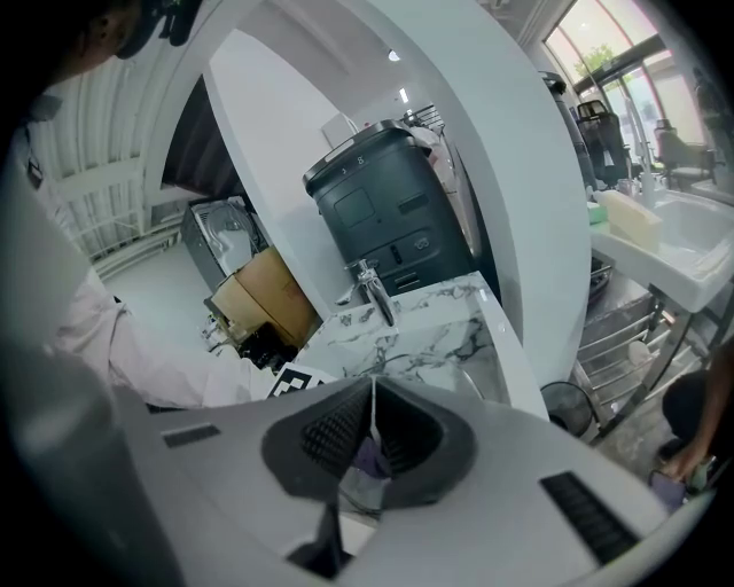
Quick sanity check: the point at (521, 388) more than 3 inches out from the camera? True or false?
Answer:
true
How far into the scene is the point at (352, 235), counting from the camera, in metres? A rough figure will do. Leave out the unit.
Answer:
0.72
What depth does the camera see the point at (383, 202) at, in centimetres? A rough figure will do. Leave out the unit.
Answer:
62
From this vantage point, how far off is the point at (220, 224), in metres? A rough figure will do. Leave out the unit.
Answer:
1.15
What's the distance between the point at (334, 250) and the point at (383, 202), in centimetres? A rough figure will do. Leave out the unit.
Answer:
46
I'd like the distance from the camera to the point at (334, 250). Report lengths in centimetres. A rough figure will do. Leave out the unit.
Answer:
98
